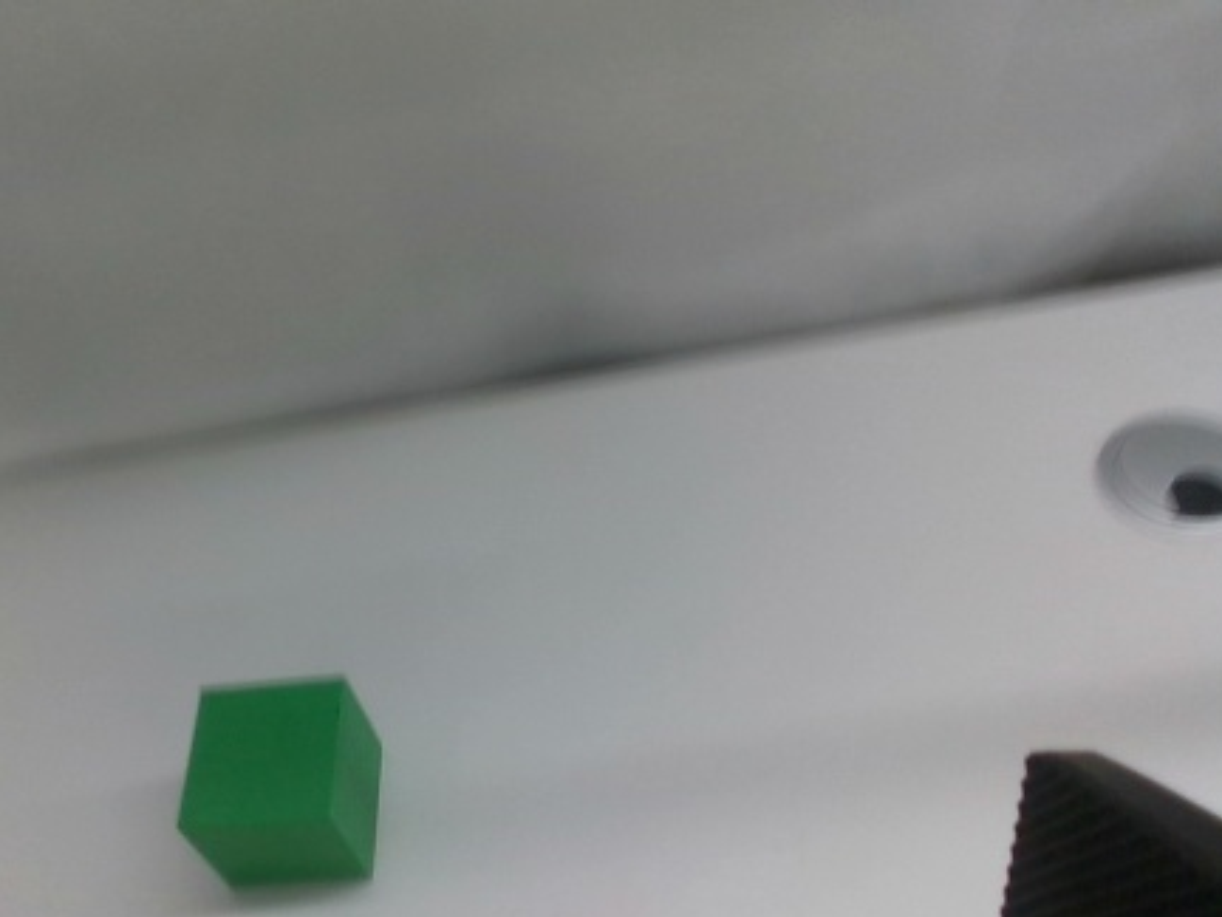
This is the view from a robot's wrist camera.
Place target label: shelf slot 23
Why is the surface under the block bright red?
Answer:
It isn't red; it's white.
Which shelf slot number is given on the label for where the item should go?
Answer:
The label gives shelf slot 23.
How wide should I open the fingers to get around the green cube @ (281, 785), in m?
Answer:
0.068
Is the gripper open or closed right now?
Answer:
It can't be told; only one finger shows.
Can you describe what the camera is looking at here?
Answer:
A green cube rests on a plain white surface, with a blurry grey area beyond the surface's edge. On the right there is a round grey fitting with a dark opening, and a black ridged gripper finger pokes in at the lower right corner.
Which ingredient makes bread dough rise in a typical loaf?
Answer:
Yeast.
